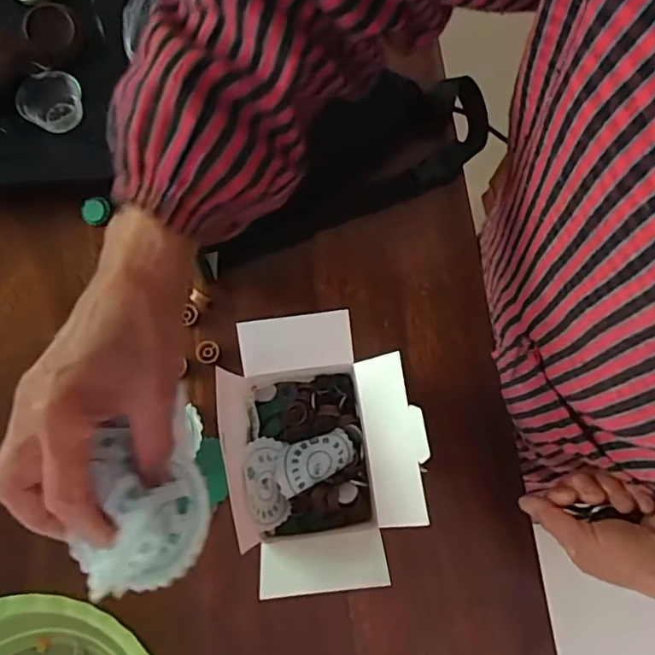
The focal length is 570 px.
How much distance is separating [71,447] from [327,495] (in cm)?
27.9

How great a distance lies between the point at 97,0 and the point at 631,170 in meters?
0.62

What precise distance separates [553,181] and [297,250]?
0.35 metres

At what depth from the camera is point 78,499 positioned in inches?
10.41

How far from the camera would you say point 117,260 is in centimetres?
27.3

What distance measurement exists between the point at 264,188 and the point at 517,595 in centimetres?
41.6

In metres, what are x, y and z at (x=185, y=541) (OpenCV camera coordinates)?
(-0.082, 0.122, 0.338)

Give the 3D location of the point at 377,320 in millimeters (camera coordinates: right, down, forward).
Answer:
(50, -8, 563)

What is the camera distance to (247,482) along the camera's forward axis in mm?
451

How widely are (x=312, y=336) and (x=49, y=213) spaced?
0.31m

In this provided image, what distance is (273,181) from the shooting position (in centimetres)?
28.7

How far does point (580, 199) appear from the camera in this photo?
0.24 m

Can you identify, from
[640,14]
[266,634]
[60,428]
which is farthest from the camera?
[266,634]

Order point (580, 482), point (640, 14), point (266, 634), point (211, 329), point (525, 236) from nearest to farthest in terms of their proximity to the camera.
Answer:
point (640, 14), point (525, 236), point (580, 482), point (266, 634), point (211, 329)

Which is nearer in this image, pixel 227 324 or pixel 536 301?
pixel 536 301

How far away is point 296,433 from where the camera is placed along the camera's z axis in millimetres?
507

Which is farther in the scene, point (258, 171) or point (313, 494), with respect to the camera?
point (313, 494)

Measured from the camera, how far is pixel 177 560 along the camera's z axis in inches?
13.12

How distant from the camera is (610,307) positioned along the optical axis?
24.4 centimetres

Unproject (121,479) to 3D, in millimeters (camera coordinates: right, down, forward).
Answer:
(-100, 73, 282)

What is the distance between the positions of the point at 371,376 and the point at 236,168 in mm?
233

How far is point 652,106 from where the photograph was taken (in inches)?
7.07

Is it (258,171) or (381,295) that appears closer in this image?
(258,171)
